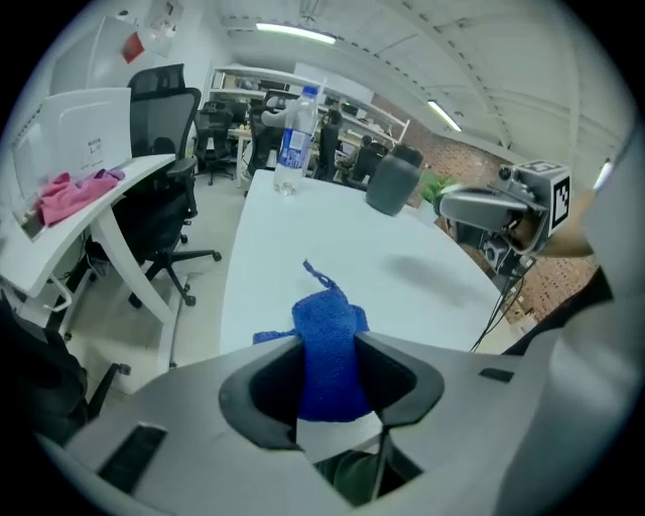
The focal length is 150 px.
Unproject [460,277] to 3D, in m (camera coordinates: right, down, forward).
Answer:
(0.367, 0.064, 0.332)

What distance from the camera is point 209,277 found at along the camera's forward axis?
0.879 metres

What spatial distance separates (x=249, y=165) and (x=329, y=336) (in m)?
1.662

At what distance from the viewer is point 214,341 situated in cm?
63.1

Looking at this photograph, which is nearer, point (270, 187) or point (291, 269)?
point (291, 269)

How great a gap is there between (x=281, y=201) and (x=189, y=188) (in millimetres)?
584

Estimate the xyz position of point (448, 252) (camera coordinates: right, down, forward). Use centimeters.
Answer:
(42.8, -0.6, 44.2)

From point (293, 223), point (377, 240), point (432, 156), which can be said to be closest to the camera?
point (293, 223)

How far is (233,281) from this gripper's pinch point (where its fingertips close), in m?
0.116

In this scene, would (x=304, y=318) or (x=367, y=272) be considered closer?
(x=304, y=318)

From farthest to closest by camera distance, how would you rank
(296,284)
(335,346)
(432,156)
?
(432,156) → (296,284) → (335,346)

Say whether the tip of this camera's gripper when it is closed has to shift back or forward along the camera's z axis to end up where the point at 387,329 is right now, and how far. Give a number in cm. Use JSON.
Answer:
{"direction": "forward", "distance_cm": 5.1}

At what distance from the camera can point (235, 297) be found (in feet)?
0.446

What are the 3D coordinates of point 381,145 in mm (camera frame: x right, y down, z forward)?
(792, -1540, 1809)

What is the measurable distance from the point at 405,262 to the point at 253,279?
10.82 inches

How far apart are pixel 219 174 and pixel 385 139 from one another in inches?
148.58

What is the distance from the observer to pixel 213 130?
4.465ft

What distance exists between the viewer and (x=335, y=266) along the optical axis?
21.5 centimetres

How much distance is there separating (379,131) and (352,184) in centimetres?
253.1

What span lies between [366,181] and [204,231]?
86.88 inches

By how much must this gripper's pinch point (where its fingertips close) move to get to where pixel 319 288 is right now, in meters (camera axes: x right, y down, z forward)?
(-0.014, -0.012, 0.068)

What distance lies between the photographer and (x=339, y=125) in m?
1.051

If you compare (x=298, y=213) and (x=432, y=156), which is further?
(x=432, y=156)

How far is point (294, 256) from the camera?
0.671ft

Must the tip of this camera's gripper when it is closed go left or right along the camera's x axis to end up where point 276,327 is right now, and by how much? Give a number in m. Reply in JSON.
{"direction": "left", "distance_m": 0.053}

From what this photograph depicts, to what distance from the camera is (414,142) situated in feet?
13.493

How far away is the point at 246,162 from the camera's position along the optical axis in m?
1.260
